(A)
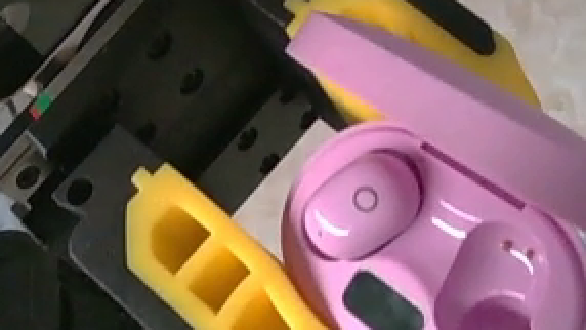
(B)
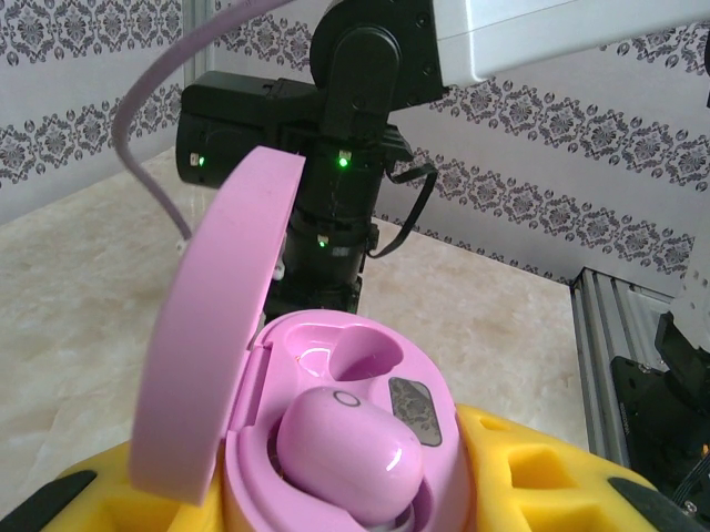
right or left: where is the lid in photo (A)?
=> Right
